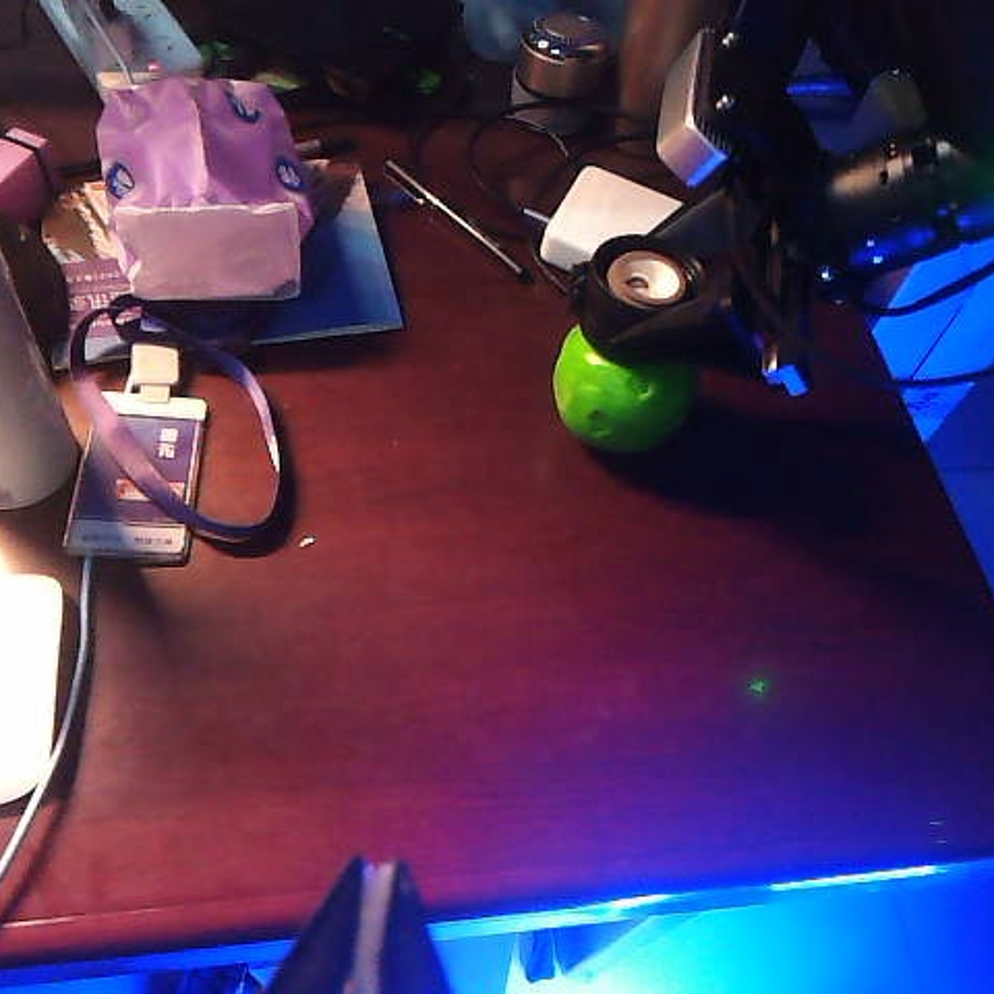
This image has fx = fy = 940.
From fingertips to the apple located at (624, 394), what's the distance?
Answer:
428 millimetres
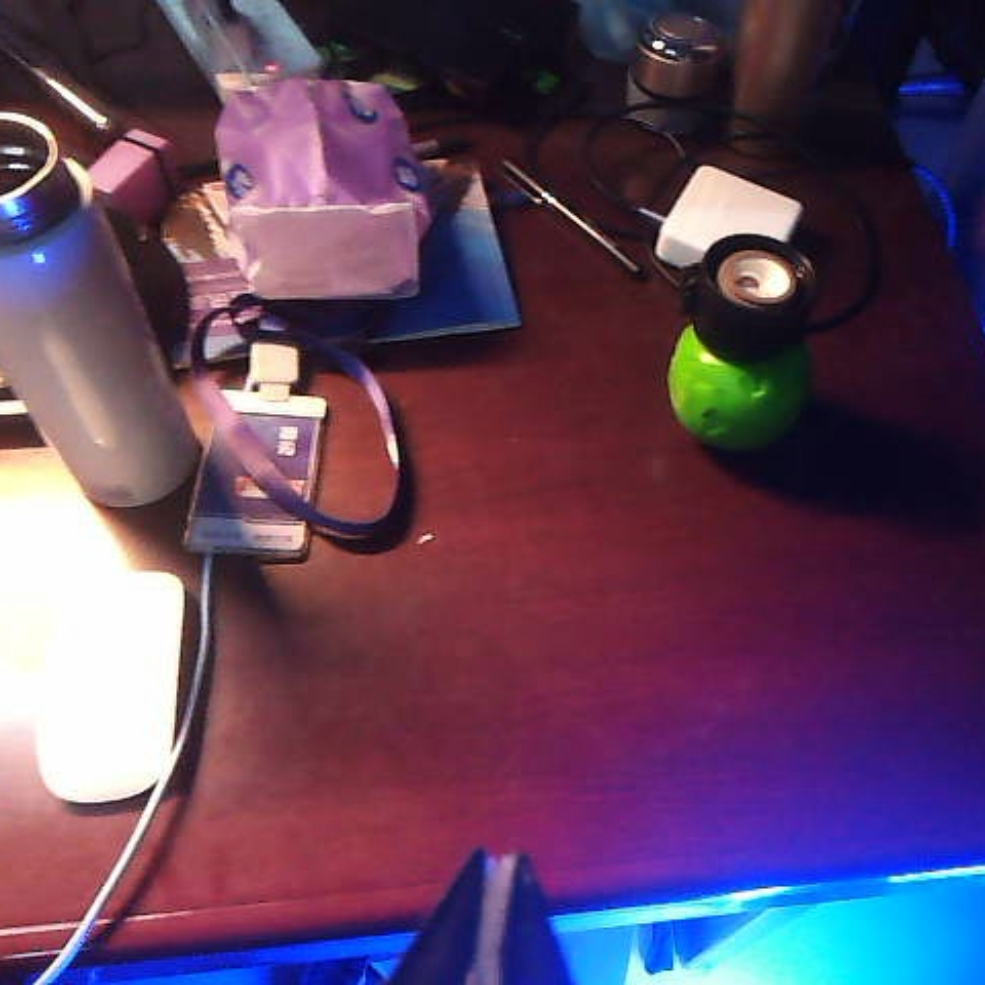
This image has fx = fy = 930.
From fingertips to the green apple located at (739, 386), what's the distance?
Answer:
428 millimetres
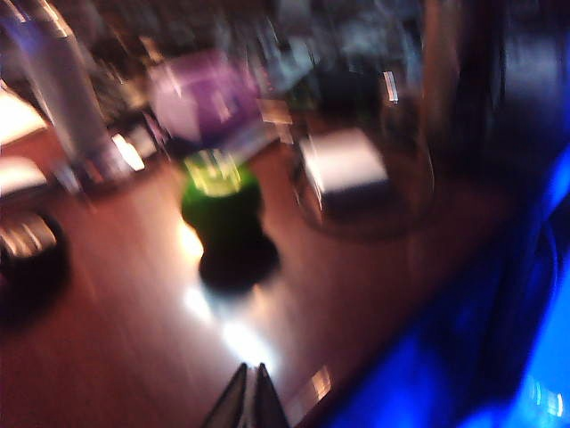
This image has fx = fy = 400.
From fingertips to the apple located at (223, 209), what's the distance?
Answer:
274 millimetres
